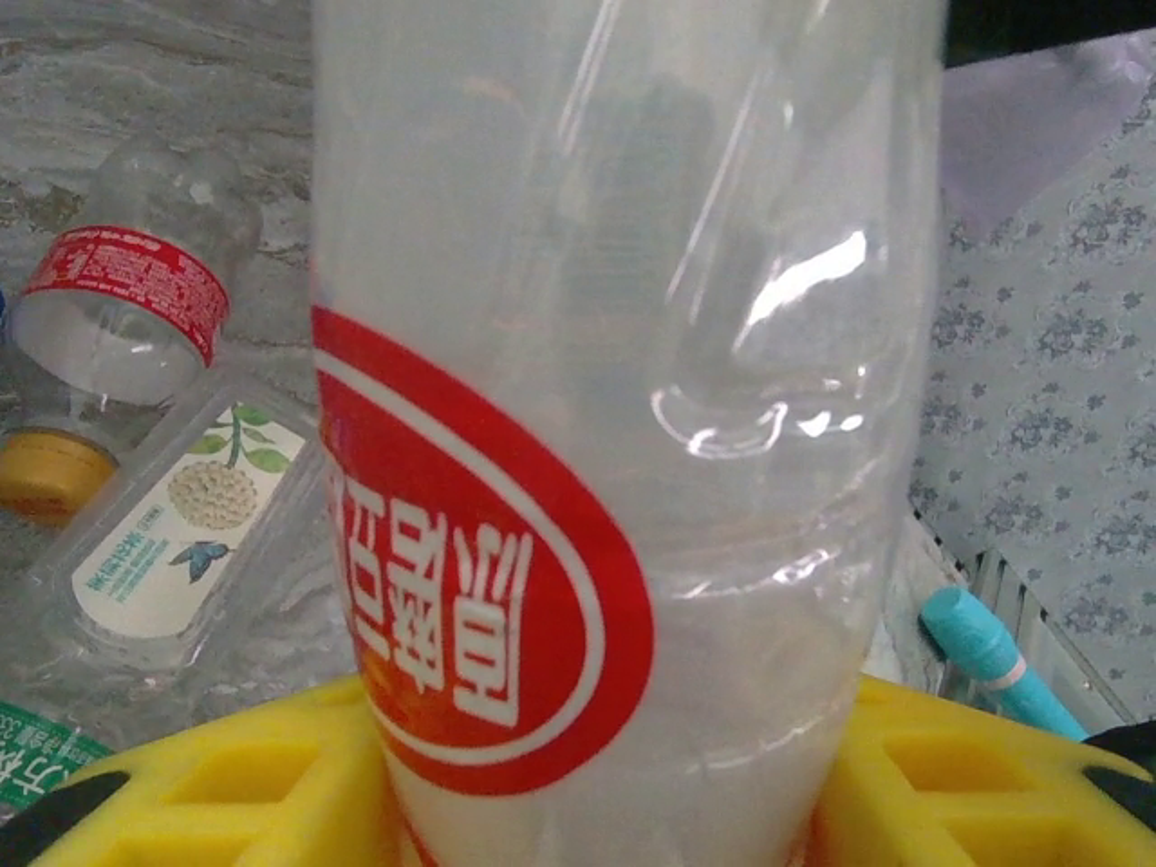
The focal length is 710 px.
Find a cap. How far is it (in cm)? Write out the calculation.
Position in the image: (49, 470)
Edges: (29, 519), (68, 436)
Size in the image = √((68 − 29)² + (519 − 436)²) = 92 px
Real size ≈ 2.9 cm
Distance from the camera = focal length × real size / size in the image = 710 × 2.9 / 92 = 22.4 cm
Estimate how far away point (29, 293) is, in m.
0.227
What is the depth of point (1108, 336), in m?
0.560
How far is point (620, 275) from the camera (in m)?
0.050
